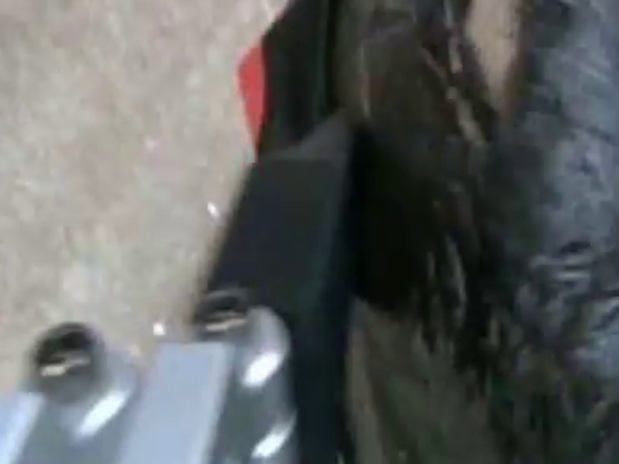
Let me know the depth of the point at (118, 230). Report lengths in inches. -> 14.0 inches
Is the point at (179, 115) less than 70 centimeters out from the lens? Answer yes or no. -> yes
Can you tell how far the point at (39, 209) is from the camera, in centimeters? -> 35.4 centimeters
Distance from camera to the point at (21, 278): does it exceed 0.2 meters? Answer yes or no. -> yes
